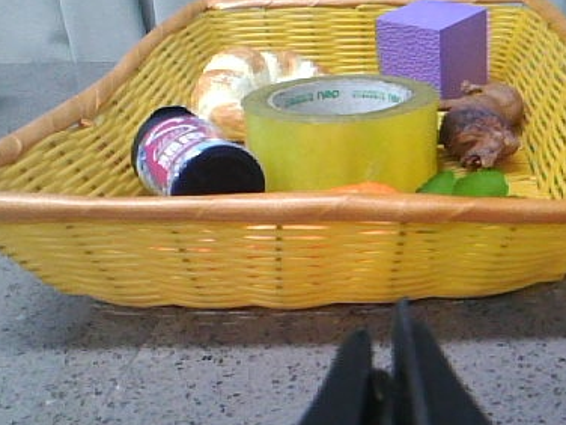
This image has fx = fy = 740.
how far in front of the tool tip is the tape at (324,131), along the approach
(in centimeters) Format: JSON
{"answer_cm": 25.7}
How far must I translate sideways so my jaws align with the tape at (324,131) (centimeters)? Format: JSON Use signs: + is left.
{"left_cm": 3.0}
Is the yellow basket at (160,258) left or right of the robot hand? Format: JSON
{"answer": "left"}
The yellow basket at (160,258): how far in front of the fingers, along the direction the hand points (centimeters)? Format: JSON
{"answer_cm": 15.5}
